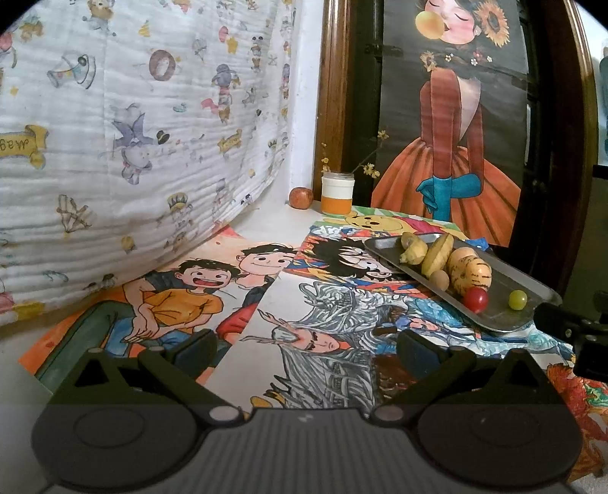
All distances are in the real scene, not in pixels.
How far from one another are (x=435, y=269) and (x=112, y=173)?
383 mm

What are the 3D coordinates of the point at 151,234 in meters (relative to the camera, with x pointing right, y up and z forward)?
(-0.152, 0.029, 0.245)

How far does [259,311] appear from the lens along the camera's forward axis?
0.823ft

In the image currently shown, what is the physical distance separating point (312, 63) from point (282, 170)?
13.39 inches

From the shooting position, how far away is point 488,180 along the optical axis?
853mm

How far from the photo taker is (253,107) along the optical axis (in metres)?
0.40

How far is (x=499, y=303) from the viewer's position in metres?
0.30

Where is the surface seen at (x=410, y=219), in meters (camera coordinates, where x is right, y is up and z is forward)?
(0.277, 0.117, 0.710)

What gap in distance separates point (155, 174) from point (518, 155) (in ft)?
3.76

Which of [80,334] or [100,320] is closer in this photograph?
[80,334]

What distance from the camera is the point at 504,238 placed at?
35.89 inches

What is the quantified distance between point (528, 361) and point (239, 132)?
427mm

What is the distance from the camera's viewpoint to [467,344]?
0.734ft

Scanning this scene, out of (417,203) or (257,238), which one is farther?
(417,203)

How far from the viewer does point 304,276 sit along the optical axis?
1.083 feet

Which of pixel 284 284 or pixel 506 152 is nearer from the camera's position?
pixel 284 284

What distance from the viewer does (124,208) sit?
205mm
